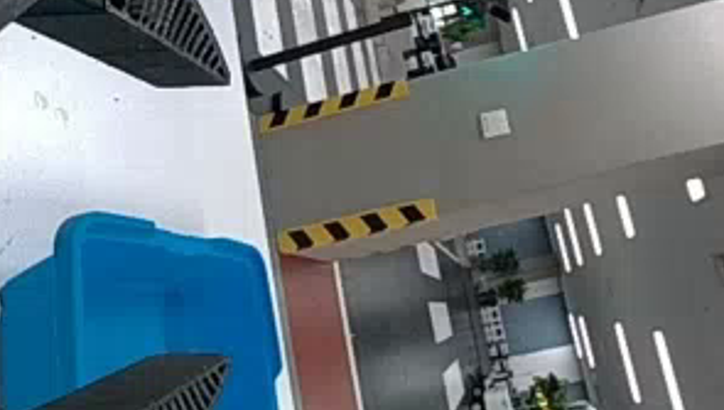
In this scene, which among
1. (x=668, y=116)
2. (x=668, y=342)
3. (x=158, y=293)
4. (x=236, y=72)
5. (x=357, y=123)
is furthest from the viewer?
(x=668, y=342)

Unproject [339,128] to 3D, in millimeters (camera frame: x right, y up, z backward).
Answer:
(-102, 379, -2698)

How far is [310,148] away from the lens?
2.718m

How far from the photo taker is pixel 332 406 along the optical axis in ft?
9.472

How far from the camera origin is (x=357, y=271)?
13.066 ft

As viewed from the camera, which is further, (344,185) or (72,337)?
(344,185)

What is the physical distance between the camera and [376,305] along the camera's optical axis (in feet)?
14.242

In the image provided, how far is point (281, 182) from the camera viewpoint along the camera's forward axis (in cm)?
272.5

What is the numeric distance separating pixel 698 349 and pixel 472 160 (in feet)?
12.770

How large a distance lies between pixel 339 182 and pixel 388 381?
211.2cm

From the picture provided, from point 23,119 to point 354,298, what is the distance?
11.382 feet

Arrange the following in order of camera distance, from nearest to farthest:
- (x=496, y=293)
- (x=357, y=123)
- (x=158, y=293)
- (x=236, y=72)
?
(x=158, y=293) → (x=236, y=72) → (x=357, y=123) → (x=496, y=293)

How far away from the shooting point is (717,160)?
8.064 feet

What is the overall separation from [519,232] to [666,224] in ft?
16.668

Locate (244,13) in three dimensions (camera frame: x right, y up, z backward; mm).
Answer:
(-632, 1045, -3007)

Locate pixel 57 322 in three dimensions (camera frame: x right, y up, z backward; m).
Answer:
(-0.159, -0.062, -0.295)

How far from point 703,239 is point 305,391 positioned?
3.407 meters

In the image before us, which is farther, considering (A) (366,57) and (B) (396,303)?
(A) (366,57)

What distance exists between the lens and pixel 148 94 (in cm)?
54.1

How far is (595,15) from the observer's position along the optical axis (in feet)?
18.227

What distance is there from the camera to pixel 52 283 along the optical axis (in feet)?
0.992

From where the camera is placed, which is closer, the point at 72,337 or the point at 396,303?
the point at 72,337

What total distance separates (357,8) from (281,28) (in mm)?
3447
